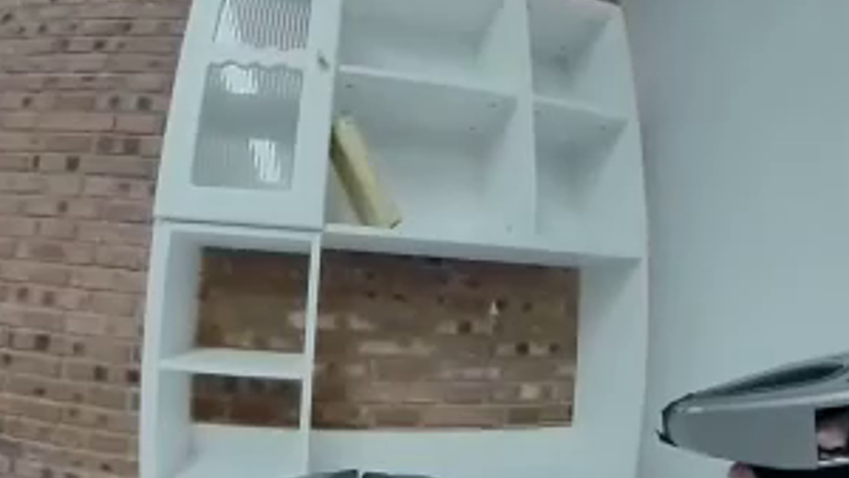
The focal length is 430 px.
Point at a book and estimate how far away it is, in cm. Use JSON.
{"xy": [357, 176], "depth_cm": 79.5}
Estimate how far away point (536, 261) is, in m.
1.022
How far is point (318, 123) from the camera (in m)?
0.758
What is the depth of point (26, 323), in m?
0.934
